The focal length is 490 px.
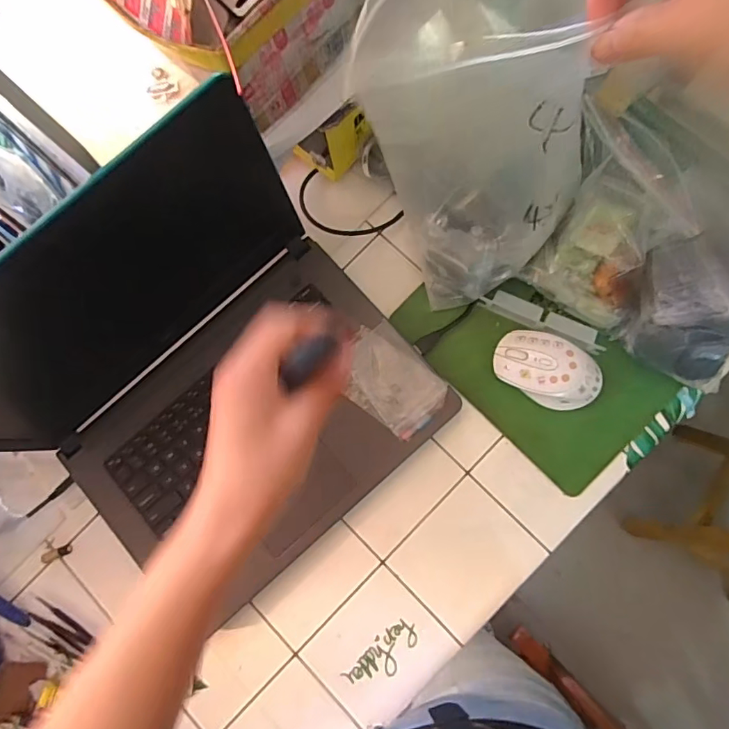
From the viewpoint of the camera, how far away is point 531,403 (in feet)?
1.585

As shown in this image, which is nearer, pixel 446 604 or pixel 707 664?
pixel 446 604

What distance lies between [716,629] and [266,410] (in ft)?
4.359

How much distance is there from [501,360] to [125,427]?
38.9cm

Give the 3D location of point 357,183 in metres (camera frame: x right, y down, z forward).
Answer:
(-0.007, -0.197, 0.536)

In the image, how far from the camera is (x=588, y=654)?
105.9cm

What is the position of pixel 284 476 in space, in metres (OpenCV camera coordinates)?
(-0.040, 0.055, 0.245)

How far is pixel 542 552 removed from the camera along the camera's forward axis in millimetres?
466

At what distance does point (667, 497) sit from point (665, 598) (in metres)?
0.237

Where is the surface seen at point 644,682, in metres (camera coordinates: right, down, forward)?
(0.606, 0.687, 1.065)

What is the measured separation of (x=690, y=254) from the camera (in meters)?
0.399

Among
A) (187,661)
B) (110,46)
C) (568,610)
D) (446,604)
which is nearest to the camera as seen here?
(187,661)

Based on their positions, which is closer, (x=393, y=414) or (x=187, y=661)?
(x=187, y=661)

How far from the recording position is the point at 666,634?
1093mm

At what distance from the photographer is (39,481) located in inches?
20.10

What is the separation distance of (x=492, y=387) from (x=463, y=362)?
0.125ft

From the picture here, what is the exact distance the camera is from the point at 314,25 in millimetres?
342

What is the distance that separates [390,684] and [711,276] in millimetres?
448

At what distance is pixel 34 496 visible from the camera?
0.503 meters

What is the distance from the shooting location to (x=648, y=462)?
110.3 centimetres

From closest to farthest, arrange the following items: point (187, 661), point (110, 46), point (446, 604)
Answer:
point (187, 661) → point (110, 46) → point (446, 604)

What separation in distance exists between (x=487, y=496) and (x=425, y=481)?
2.44 inches

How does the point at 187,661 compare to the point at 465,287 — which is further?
the point at 465,287
